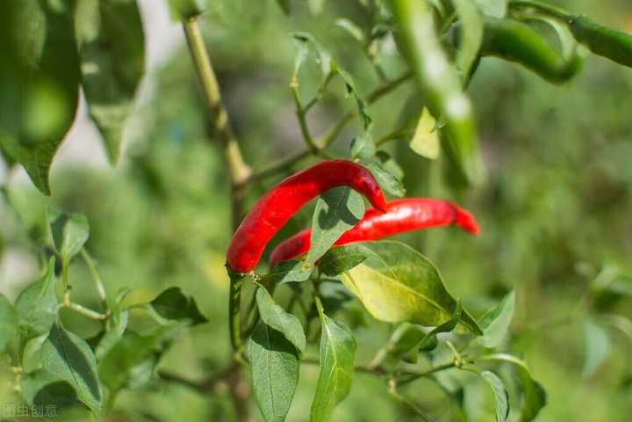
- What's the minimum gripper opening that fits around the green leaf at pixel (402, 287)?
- 2.5 centimetres
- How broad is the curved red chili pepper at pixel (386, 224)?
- 1.0 centimetres
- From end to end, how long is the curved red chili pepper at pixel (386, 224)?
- 6.8 centimetres
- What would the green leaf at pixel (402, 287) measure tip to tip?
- 5.4 centimetres
